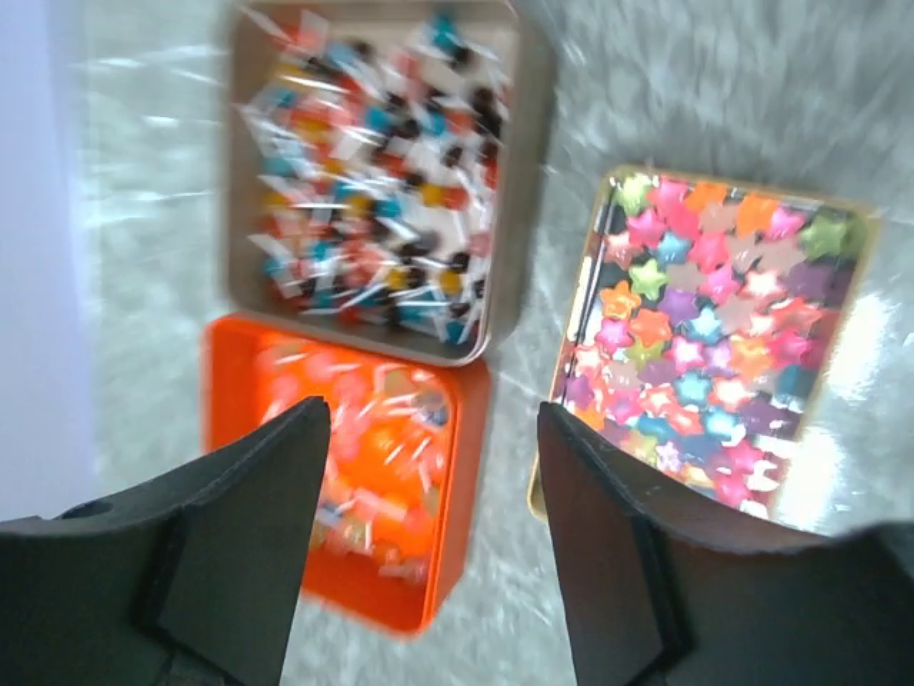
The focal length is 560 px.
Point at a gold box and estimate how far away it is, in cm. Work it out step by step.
Pixel: (714, 345)
Endpoints: (580, 288), (822, 369)
Span in pixels = sqrt((822 - 580)^2 + (369 - 288)^2) = 255 px
True span ≈ 13.0 cm
Distance = focal length * true span / span in pixels = 560 * 13.0 / 255 = 28.5 cm
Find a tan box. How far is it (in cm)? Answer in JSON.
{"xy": [364, 172], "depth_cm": 35.8}
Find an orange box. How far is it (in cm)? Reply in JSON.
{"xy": [359, 473], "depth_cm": 40.9}
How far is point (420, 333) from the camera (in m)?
0.358
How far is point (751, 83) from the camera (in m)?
0.273
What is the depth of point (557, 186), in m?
0.320
